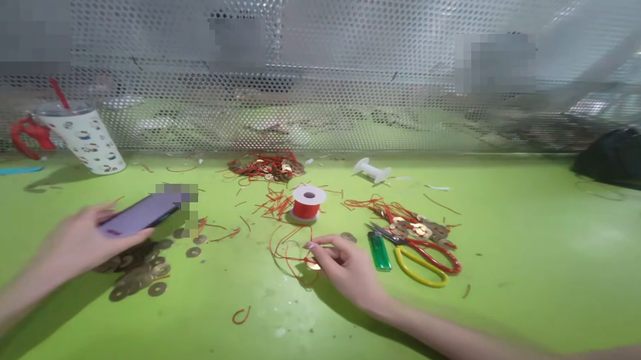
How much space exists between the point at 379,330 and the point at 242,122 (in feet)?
2.732

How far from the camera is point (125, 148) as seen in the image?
53.6cm

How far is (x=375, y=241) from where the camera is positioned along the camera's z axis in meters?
0.398

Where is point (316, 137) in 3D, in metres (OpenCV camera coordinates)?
(-0.019, -0.220, 0.900)

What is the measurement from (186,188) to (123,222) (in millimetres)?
112

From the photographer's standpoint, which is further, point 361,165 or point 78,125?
point 361,165

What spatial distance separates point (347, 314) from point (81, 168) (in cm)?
67.3

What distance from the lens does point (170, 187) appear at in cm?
34.0

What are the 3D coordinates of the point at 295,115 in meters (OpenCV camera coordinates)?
(-0.100, -0.326, 0.865)

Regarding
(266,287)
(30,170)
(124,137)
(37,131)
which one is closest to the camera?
(266,287)

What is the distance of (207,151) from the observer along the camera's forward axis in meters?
0.589

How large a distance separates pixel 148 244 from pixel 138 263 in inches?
1.65

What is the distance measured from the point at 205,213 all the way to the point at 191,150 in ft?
0.988

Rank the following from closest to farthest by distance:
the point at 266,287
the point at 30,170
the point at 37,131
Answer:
the point at 266,287
the point at 37,131
the point at 30,170

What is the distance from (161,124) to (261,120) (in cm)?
33.4

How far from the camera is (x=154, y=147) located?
22.13 inches

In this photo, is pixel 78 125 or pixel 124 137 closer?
pixel 78 125

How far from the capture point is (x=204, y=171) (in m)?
0.511

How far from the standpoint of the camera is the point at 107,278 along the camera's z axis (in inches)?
10.19

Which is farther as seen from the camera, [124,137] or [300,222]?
[124,137]

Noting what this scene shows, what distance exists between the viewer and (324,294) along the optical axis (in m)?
0.287

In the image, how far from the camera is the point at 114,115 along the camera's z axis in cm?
65.9

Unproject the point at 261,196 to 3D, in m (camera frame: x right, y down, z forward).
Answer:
(-0.128, 0.048, 0.465)
